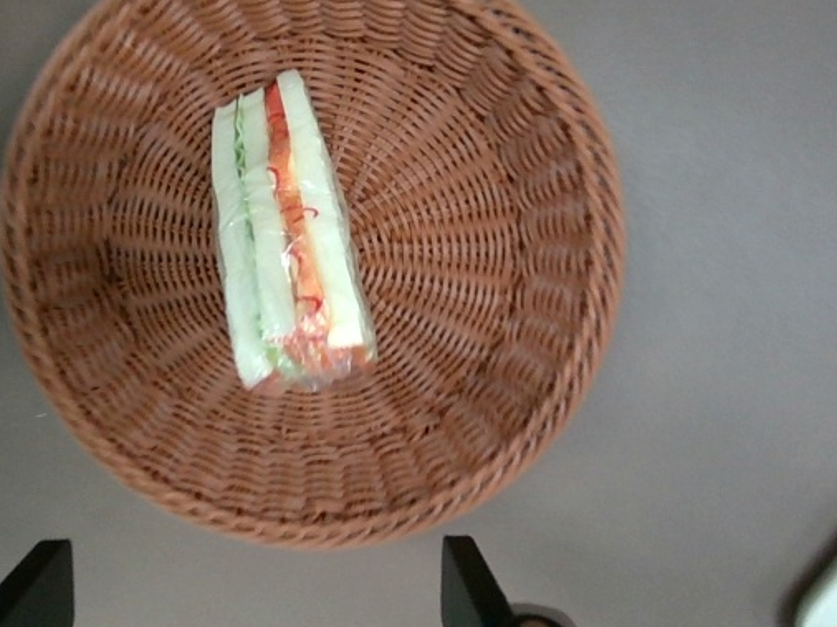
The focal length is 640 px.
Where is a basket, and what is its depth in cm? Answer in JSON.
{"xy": [467, 139], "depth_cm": 33.2}
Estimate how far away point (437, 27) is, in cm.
29.9
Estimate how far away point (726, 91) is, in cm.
33.4
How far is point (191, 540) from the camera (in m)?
0.40
